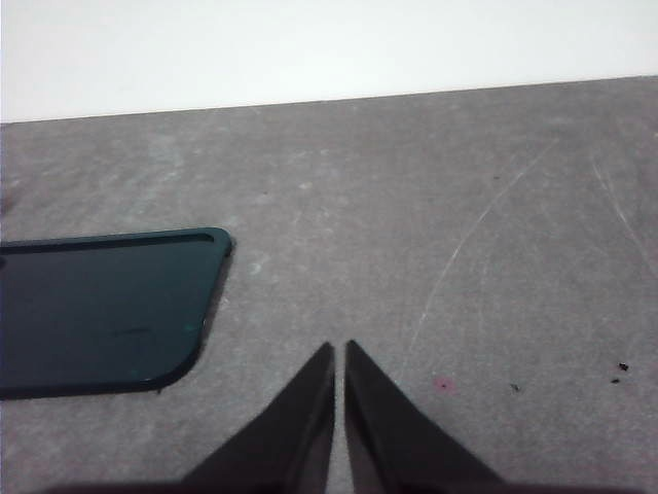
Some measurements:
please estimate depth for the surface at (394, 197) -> ~0.429 meters.
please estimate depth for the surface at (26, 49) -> ~0.642 meters.
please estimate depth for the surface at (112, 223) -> ~0.424 meters.
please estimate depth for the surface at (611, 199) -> ~0.397 meters.
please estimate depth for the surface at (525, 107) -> ~0.597 meters.
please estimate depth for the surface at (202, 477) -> ~0.067 meters.
